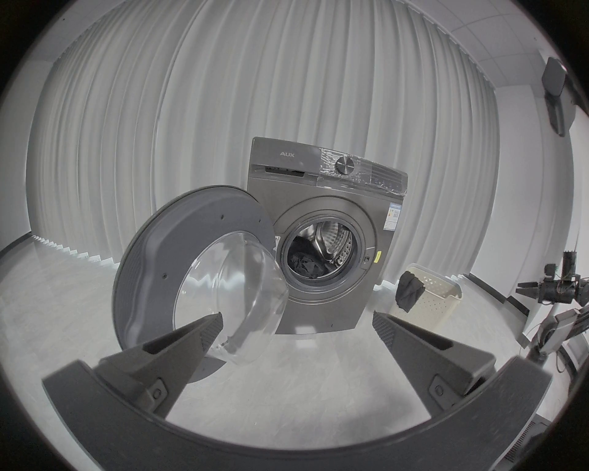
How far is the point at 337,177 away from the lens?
0.48 m

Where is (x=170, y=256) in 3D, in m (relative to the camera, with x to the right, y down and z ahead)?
(-0.163, 0.029, 0.177)

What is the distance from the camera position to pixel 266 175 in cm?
46.5

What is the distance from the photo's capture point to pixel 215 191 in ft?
0.79

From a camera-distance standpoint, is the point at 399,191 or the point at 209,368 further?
the point at 399,191

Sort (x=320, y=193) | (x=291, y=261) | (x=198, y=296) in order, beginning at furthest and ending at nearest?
(x=291, y=261), (x=320, y=193), (x=198, y=296)

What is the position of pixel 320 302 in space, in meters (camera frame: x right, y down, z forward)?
(0.116, 0.303, 0.674)

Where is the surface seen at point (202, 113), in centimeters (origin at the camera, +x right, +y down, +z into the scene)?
(-50.0, -65.5, 65.3)

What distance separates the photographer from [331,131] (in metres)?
0.85

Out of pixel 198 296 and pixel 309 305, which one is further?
pixel 309 305

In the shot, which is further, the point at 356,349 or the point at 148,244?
the point at 356,349

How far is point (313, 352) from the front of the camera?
0.65m

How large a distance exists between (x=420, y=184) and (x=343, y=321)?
3.751 ft

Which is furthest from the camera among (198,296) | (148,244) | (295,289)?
(295,289)

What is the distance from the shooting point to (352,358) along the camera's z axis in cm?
63.1

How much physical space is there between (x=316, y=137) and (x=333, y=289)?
2.922 ft

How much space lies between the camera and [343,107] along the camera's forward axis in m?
0.78

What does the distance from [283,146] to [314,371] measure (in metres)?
0.88

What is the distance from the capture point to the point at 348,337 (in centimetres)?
75.6

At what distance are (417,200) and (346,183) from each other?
975mm

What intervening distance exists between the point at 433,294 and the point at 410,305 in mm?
142

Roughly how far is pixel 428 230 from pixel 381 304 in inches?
30.16

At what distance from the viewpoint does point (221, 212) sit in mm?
250
